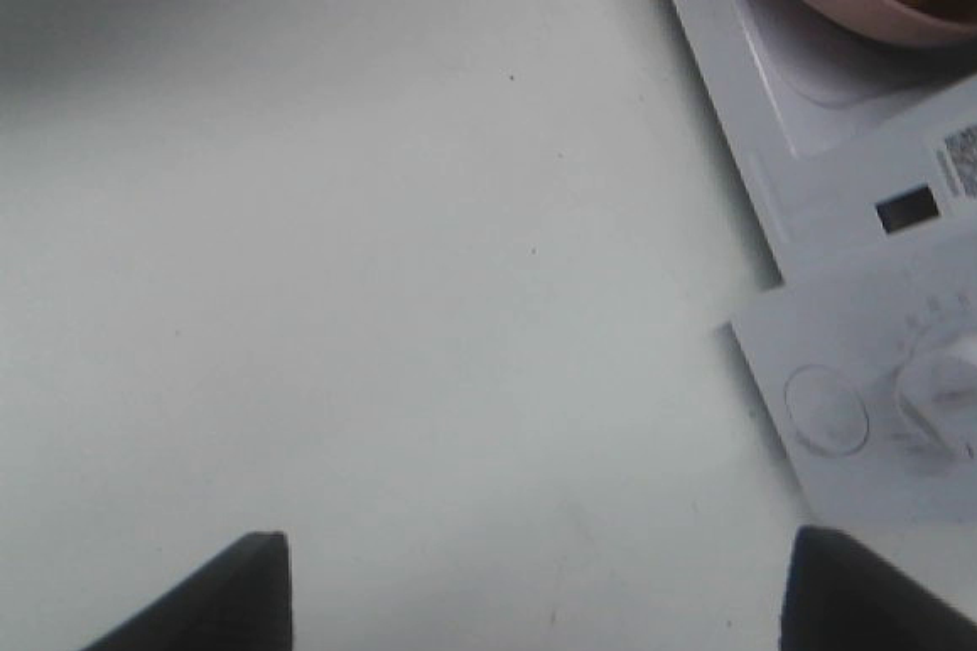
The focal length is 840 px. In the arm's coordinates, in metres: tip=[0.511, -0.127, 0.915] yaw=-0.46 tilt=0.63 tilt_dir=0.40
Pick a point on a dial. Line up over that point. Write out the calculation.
Dial: pixel (971, 393)
Going straight down, the gripper lands at: (303, 515)
Gap right in the image ≈ 0.161 m
Gap up in the image ≈ 0.037 m
Image right, in the arm's axes = (cos(yaw), sin(yaw)) = (cos(-0.46), sin(-0.46)) = (0.896, -0.444)
Image up, in the arm's axes = (-sin(yaw), cos(yaw)) = (0.444, 0.896)
Move = gap right × image right + gap up × image up = 0.161 × (0.896, -0.444) + 0.037 × (0.444, 0.896) = (0.161, -0.038) m
Target = tip + move = (0.511, -0.127) + (0.161, -0.038) = (0.672, -0.165) m
Length of the move = √(0.161² + (-0.038)²) = 0.165 m
Lined up already (within 0.02 m)? 0.165 ≥ 0.02, so no
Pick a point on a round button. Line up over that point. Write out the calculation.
Round button: pixel (827, 410)
Going straight down, the gripper lands at: (303, 515)
Gap right in the image ≈ 0.179 m
Gap up in the image ≈ 0.036 m
Image right, in the arm's axes = (cos(yaw), sin(yaw)) = (cos(-0.46), sin(-0.46)) = (0.896, -0.444)
Image up, in the arm's axes = (-sin(yaw), cos(yaw)) = (0.444, 0.896)
Move = gap right × image right + gap up × image up = 0.179 × (0.896, -0.444) + 0.036 × (0.444, 0.896) = (0.176, -0.047) m
Target = tip + move = (0.511, -0.127) + (0.176, -0.047) = (0.687, -0.174) m
Length of the move = √(0.176² + (-0.047)²) = 0.182 m
Lined up already (within 0.02 m)? 0.182 ≥ 0.02, so no
